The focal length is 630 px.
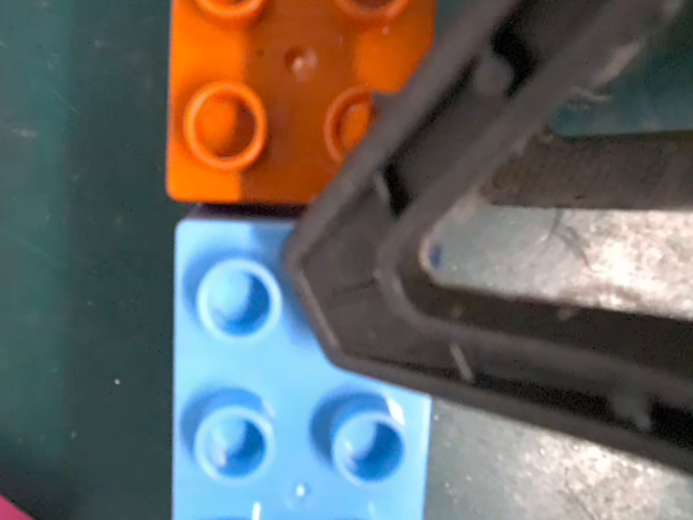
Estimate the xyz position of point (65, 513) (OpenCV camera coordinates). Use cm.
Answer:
(-6.1, 5.2, 13.1)

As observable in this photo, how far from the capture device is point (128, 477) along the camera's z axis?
0.13m

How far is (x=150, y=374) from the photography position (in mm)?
130

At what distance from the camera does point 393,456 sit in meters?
0.09

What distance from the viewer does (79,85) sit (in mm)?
125

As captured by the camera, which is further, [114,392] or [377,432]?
[114,392]

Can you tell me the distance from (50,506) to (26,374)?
28mm

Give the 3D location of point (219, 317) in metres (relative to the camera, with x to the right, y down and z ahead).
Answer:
(-0.017, 0.007, 0.081)

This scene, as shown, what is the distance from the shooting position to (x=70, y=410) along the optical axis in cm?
13.0

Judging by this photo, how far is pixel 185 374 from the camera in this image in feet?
0.27

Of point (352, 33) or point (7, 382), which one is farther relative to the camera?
point (7, 382)

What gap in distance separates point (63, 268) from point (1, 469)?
0.143ft

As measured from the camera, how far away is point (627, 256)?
0.13 metres

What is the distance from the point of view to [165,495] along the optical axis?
0.433 feet

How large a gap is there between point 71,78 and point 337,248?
0.08 meters

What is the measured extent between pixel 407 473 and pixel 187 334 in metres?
0.03

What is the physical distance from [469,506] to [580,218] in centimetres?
6.1

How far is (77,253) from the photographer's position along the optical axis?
12.7cm

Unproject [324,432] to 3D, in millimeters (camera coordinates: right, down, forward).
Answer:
(-3, 22, 84)

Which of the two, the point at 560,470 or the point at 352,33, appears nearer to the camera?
the point at 352,33
